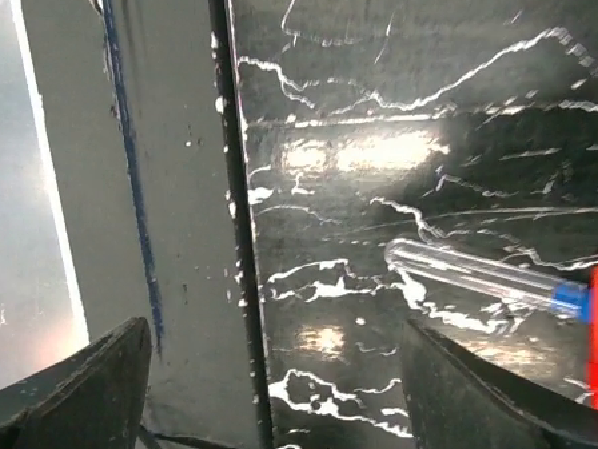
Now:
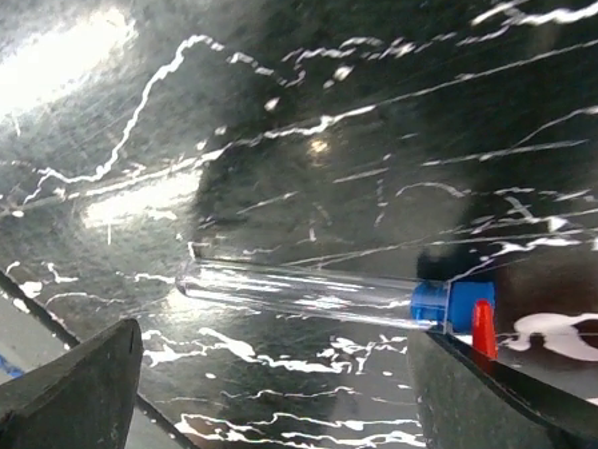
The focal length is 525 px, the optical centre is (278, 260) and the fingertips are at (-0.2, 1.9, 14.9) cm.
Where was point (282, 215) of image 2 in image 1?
[533, 167]
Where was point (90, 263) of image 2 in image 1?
[338, 180]
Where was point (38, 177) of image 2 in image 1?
[360, 97]
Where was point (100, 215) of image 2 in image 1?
[385, 139]
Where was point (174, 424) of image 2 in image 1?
[270, 383]
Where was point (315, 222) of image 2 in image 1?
[555, 178]
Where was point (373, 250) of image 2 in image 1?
[586, 210]
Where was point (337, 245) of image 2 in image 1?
[561, 200]
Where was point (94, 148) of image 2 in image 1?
[425, 86]
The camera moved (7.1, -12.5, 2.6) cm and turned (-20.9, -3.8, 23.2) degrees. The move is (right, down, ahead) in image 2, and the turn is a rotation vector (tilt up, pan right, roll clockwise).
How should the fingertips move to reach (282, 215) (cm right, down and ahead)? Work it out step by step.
In image 1: (533, 167)
Lens distortion: small
Without the rotation = (533, 167) rotated by (20.9, 3.8, -23.2) degrees = (516, -190)
Disparity in y = -190 − 215 = -405 px
Pixels from centre = -190 − 260 = -450 px
Depth = (focal length × move down − pixels from centre × move ahead) ÷ disparity = (525 × (-12.5) − (-450) × 2.6) ÷ (-405) = (-6562.5 − (-1170)) ÷ (-405) = -5392.5 ÷ (-405) = 13.3 cm
Right of the camera = (x − centre x) × depth ÷ focal length = (282 − 278) × 13.3 ÷ 525 = 0.1 cm
Down from the camera = (y − centre y) × depth ÷ focal length = (215 − 260) × 13.3 ÷ 525 = -1.1 cm
From the fingertips = (right, down, depth) − fingertips = (0.1, -1.1, 13.3) − (-0.2, 1.9, 14.9) = (0.3, -3.0, -1.6) cm
Would closing now pinch that exact spot? no
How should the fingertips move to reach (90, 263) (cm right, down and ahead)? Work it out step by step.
In image 1: (338, 180)
Lens distortion: small
Without the rotation = (338, 180) rotated by (20.9, 3.8, -23.2) degrees = (299, -63)
Disparity in y = -63 − 263 = -326 px
Pixels from centre = -63 − 260 = -323 px
Depth = (focal length × move down − pixels from centre × move ahead) ÷ disparity = (525 × (-12.5) − (-323) × 2.6) ÷ (-326) = (-6562.5 − (-839.8)) ÷ (-326) = -5722.7 ÷ (-326) = 17.6 cm
Right of the camera = (x − centre x) × depth ÷ focal length = (90 − 278) × 17.6 ÷ 525 = -6.3 cm
Down from the camera = (y − centre y) × depth ÷ focal length = (263 − 260) × 17.6 ÷ 525 = 0.1 cm
From the fingertips = (right, down, depth) − fingertips = (-6.3, 0.1, 17.6) − (-0.2, 1.9, 14.9) = (-6.1, -1.8, 2.7) cm
Would closing now pinch that exact spot? no
